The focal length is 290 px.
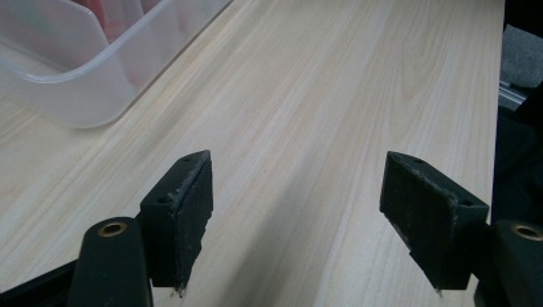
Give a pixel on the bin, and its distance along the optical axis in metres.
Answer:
[72,94], 0.128 metres

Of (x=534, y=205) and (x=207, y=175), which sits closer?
(x=207, y=175)

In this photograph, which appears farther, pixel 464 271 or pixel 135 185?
pixel 135 185

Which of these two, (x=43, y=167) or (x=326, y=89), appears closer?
(x=43, y=167)

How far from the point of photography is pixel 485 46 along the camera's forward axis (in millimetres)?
257

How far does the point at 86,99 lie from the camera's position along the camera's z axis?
5.41 inches

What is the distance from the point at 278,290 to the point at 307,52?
0.169 meters

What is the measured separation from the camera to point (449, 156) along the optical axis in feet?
0.628

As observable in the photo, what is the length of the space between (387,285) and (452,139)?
11.5cm

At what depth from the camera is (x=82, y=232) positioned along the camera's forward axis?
0.140 metres

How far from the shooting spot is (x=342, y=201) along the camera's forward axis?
16.5 cm

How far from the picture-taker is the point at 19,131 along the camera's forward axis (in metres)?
0.160

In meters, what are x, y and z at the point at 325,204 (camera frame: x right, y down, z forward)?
(0.030, 0.029, 0.163)

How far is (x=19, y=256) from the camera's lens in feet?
0.431

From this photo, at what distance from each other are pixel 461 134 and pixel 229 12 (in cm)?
19.9

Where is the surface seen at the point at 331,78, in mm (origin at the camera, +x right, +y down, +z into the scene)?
(44, -55, 212)

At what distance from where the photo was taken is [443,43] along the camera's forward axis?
0.252m

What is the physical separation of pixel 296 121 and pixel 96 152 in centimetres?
12.0
